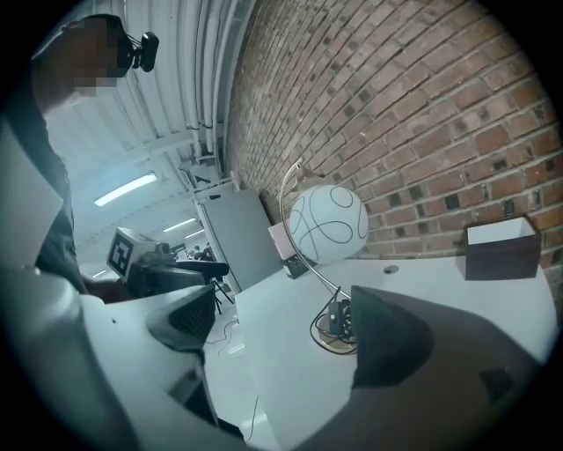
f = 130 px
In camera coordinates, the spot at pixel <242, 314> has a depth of 0.568 m.
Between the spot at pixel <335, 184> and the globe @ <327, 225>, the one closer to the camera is the globe @ <327, 225>.
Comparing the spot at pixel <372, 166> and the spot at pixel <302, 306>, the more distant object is the spot at pixel <302, 306>.
